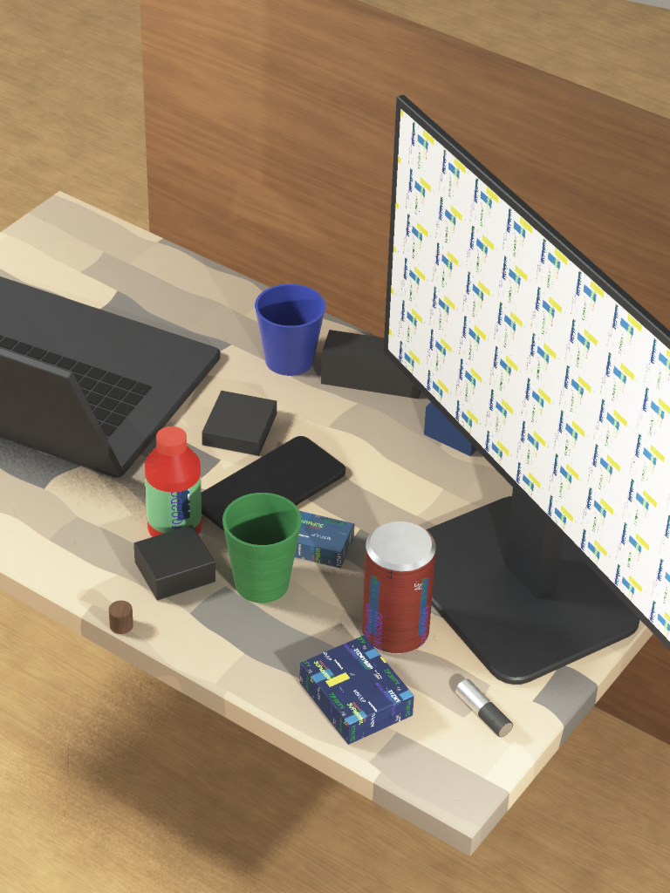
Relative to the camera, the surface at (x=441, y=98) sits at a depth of 241cm.
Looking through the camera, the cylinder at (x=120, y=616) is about 205cm away.
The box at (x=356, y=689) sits 198cm from the camera.
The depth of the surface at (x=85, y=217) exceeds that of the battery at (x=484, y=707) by 59cm.
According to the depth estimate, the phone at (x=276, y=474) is 223cm from the camera.
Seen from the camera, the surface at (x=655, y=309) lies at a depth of 240cm.
